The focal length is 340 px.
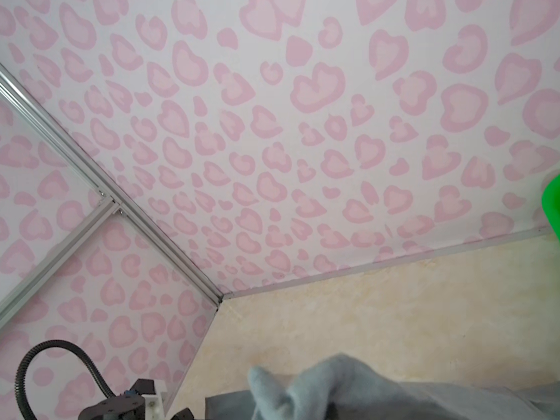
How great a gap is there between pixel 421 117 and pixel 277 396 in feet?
1.771

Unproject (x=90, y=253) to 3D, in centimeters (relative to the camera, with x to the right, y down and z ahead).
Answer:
(-45.0, 10.0, 83.7)

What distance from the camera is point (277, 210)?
767 mm

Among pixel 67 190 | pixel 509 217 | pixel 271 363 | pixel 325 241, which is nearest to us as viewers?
pixel 509 217

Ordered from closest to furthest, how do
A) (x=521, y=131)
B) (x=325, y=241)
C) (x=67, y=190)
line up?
(x=521, y=131), (x=325, y=241), (x=67, y=190)

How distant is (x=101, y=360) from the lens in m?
0.792

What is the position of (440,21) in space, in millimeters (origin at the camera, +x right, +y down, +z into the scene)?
(219, -238, 458)

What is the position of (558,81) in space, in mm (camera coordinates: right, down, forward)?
(380, -163, 442)

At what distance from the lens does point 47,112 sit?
82.2cm

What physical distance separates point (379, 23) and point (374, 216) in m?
0.331

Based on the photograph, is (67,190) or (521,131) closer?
(521,131)

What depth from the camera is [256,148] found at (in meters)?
0.689

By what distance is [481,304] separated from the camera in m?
0.514

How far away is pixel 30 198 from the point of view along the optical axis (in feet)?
2.541

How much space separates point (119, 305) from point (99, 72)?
501 mm

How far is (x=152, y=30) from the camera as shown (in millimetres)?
621

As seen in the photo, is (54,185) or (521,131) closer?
(521,131)

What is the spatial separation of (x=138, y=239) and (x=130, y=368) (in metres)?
0.306

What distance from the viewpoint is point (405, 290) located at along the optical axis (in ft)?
2.055

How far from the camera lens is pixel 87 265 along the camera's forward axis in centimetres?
82.5

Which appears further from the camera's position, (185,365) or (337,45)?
(185,365)

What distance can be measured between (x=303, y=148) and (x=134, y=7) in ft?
1.179

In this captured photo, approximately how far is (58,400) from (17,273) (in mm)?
260
